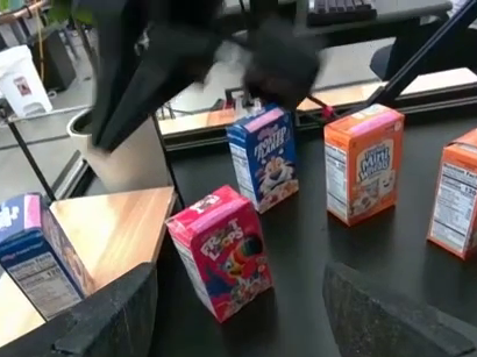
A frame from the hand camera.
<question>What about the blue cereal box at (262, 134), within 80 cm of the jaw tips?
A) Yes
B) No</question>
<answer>A</answer>
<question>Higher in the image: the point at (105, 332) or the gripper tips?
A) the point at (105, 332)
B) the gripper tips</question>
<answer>B</answer>
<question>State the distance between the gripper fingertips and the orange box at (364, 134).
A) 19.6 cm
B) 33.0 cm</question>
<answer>B</answer>
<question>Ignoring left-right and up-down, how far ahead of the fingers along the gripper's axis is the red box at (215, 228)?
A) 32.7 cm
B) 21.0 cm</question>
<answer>B</answer>
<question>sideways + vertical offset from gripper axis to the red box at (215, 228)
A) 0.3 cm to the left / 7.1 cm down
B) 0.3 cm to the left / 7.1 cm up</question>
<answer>A</answer>
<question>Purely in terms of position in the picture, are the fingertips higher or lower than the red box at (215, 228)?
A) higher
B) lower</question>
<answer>B</answer>
